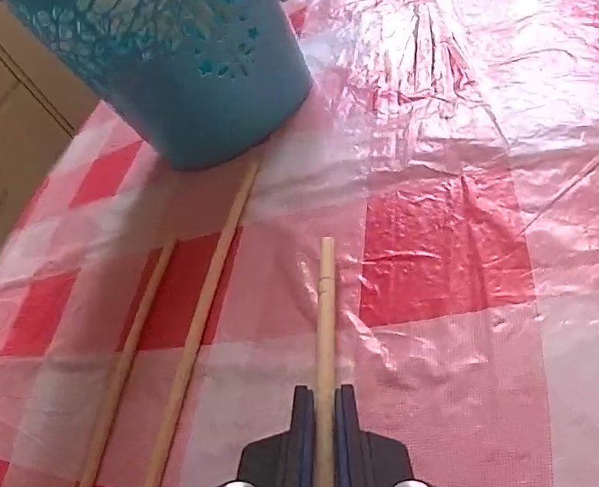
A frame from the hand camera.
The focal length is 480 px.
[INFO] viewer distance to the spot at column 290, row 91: 23.9 centimeters
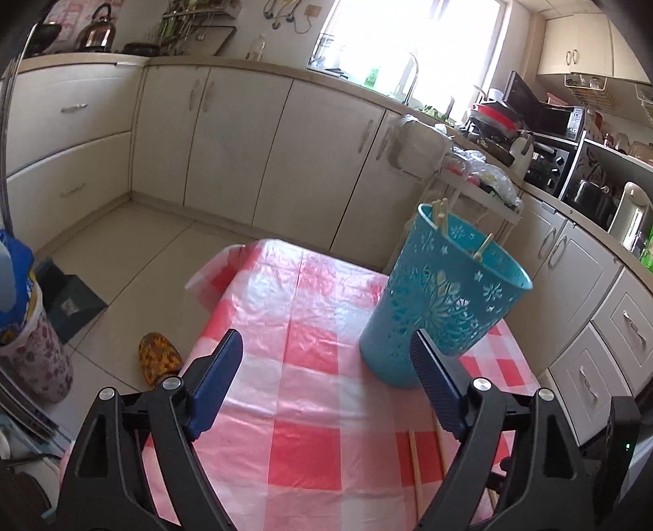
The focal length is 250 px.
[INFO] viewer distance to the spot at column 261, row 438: 14.9 centimeters
